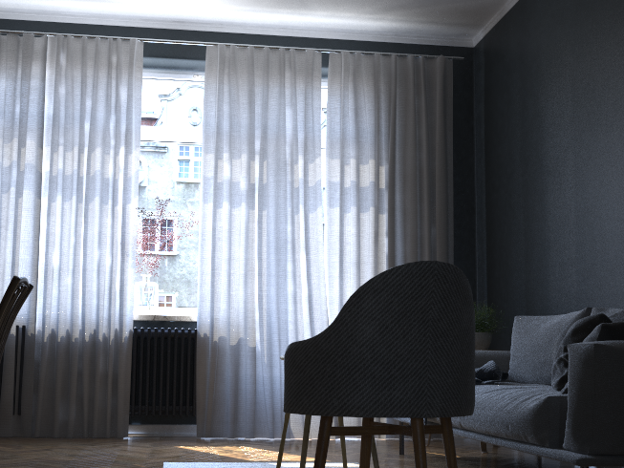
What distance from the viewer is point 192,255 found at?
6.24m

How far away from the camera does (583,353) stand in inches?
111

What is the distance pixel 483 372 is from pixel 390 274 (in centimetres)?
195

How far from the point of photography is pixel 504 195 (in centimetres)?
590

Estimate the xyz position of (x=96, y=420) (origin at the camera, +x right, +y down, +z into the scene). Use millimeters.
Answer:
(-1434, 1241, 5536)

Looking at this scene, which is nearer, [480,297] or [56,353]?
[56,353]

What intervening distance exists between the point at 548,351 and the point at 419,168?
2.29m

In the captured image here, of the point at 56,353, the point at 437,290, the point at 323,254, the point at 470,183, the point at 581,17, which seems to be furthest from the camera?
the point at 470,183

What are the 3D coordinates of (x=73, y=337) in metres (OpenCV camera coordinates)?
(-1.60, 0.69, 5.59)

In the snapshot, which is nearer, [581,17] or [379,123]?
[581,17]

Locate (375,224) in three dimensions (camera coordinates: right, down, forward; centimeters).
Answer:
(45, -6, 610)

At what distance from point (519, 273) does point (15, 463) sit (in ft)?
10.8

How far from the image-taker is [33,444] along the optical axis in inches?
199

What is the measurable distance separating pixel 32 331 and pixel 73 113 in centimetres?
153

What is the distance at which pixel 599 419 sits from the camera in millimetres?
2766

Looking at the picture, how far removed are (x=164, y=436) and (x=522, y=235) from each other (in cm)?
275

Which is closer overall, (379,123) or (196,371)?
(196,371)

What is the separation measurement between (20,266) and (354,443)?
253 centimetres

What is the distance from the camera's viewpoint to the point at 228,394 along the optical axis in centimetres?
570

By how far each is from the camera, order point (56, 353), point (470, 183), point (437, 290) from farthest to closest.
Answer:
point (470, 183), point (56, 353), point (437, 290)

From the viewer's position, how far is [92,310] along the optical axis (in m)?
5.68

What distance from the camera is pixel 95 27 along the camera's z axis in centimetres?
616

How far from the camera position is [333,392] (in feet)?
8.11
